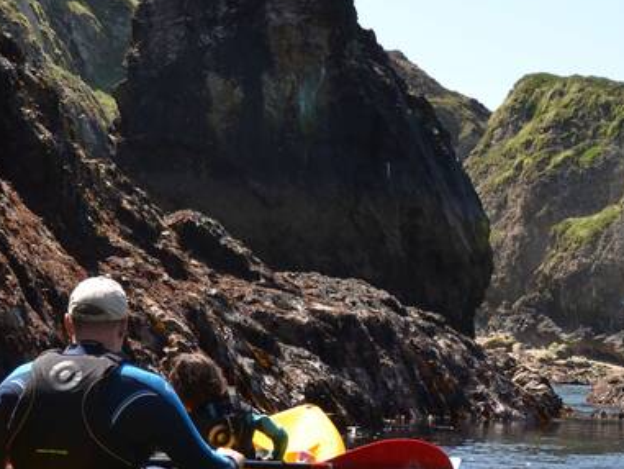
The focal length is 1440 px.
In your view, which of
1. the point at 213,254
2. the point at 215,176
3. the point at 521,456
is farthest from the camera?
the point at 215,176

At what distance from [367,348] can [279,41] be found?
22824 millimetres

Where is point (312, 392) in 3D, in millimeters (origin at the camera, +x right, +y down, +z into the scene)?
(12, 2536, 23387)

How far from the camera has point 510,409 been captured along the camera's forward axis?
33049mm

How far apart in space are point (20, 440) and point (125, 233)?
16.2m

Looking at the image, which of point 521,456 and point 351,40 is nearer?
point 521,456

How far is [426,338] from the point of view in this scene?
105 feet

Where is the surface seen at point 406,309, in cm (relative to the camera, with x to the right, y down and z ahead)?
(231, 180, 3503)

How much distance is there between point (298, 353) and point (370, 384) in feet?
8.73

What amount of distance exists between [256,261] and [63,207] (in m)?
8.25

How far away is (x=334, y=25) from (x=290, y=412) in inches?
1404

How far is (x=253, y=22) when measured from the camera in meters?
48.9

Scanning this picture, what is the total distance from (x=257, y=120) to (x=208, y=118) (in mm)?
1613

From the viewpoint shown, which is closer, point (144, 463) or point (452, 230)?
point (144, 463)

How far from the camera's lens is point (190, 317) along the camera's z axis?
21.5 meters

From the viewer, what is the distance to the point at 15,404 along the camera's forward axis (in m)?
7.92

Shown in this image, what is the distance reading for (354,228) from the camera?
4819 cm

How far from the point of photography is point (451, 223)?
5087 centimetres

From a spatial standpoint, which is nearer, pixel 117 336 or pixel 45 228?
pixel 117 336

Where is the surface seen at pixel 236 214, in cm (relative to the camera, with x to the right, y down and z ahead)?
(-240, -67, 4681)

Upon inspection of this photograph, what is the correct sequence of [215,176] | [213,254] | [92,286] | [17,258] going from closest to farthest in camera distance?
[92,286], [17,258], [213,254], [215,176]

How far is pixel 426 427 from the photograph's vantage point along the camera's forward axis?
27422 mm

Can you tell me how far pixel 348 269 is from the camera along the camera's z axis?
47563 millimetres
